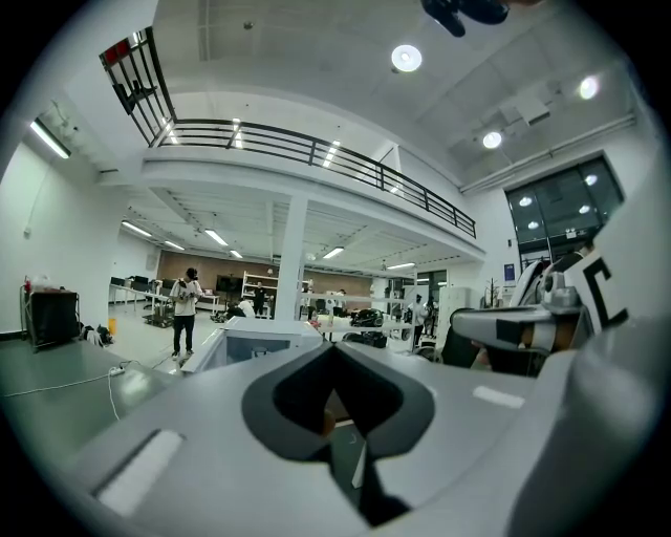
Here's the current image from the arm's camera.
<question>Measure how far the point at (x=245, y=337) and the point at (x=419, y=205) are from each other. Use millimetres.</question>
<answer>3560 millimetres</answer>
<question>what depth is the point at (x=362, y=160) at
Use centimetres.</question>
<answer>255.9 centimetres</answer>
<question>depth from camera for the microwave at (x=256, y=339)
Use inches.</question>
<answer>24.4 inches</answer>
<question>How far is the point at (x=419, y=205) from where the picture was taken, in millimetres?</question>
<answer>2915 millimetres</answer>
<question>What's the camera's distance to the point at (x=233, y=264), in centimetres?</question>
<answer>551.2 centimetres</answer>
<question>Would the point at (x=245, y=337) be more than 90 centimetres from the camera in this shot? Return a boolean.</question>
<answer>false</answer>
